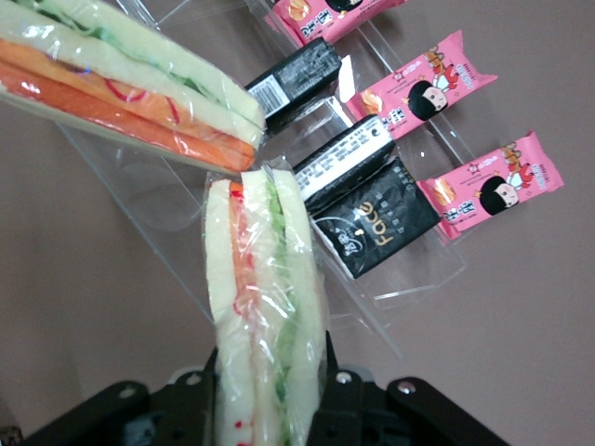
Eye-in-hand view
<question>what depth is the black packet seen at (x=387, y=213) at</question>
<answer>Approx. 23.6 centimeters.</answer>
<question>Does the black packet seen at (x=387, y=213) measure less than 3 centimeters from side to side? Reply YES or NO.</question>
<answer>NO.</answer>
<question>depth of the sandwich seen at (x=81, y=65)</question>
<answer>Approx. 13.8 centimeters.</answer>
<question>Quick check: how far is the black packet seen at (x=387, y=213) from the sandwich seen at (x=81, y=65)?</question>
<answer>Approx. 18.1 centimeters.</answer>
